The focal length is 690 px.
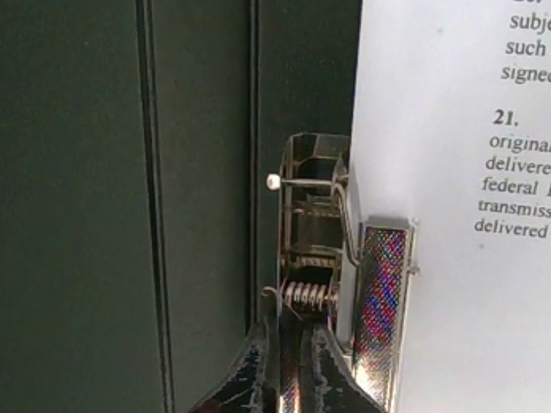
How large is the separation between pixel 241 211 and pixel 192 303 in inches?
1.48

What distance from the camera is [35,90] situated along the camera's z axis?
0.214 m

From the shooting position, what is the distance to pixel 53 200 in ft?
0.740

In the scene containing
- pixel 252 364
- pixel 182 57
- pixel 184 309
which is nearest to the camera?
pixel 252 364

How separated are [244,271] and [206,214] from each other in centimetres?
2.2

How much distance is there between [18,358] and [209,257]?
85 millimetres

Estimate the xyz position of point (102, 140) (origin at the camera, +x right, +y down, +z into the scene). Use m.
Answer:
(-0.053, -0.020, 0.216)

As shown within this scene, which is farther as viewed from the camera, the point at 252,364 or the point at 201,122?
the point at 201,122

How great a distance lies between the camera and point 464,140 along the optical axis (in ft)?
0.597

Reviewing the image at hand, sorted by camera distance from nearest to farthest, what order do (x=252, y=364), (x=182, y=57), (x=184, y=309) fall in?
(x=252, y=364) < (x=182, y=57) < (x=184, y=309)

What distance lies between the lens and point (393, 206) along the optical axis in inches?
7.43

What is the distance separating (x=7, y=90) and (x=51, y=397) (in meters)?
0.112

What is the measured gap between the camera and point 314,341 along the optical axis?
0.412 feet

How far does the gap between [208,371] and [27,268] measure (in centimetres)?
7.0

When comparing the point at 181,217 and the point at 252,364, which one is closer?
the point at 252,364

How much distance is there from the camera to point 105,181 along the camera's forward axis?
0.220 metres

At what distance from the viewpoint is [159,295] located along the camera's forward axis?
23.0cm

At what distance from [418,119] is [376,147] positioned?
14mm

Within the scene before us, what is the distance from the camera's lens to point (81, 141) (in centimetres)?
21.7

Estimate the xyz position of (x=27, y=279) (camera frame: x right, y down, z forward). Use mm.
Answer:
(-84, 25, 237)

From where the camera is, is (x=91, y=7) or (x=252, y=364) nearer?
(x=252, y=364)

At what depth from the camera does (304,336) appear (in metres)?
0.131

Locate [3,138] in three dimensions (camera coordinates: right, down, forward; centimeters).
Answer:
(-8.5, -2.1, 22.1)
